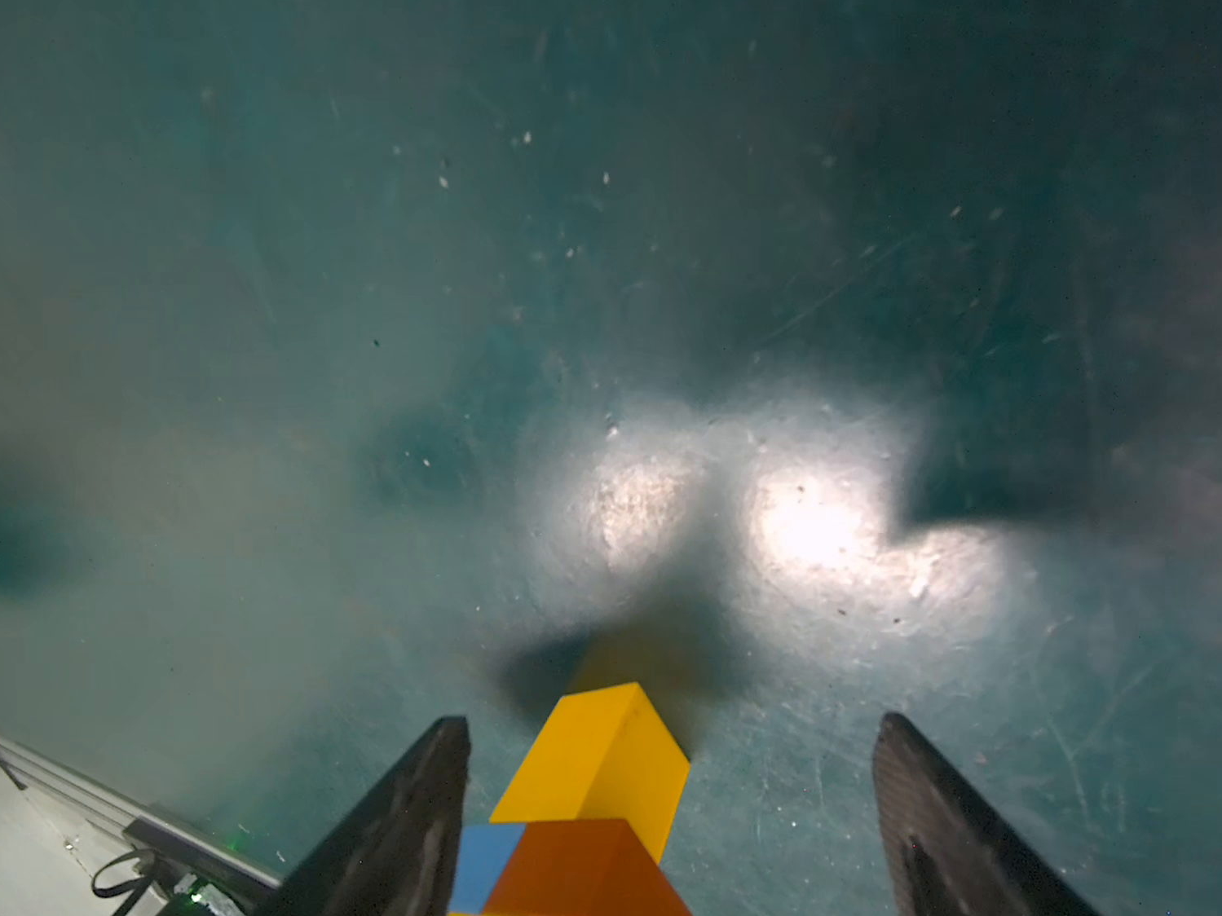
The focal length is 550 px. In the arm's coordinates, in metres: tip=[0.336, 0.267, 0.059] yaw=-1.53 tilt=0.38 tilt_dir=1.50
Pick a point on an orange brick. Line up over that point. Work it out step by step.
Orange brick: pixel (586, 884)
Going straight down, the gripper lands at: (728, 582)
Offset right in the image ~ -0.015 m
Offset up in the image ~ -0.040 m
Image right, in the arm's axes = (cos(yaw), sin(yaw)) = (cos(-1.53), sin(-1.53)) = (0.041, -0.999)
Image up, in the arm's axes = (-sin(yaw), cos(yaw)) = (0.999, 0.041)
Move = offset right * image right + offset up * image up = -0.015 * (0.041, -0.999) + (-0.040) * (0.999, 0.041) = (-0.041, 0.013) m
New position = tip + move = (0.336, 0.267) + (-0.041, 0.013) = (0.295, 0.280) m
Distance to move = sqrt((-0.041)**2 + 0.013**2) = 0.043 m
Lined up to begin with (within 0.02 m)? 0.043 >= 0.02, so no
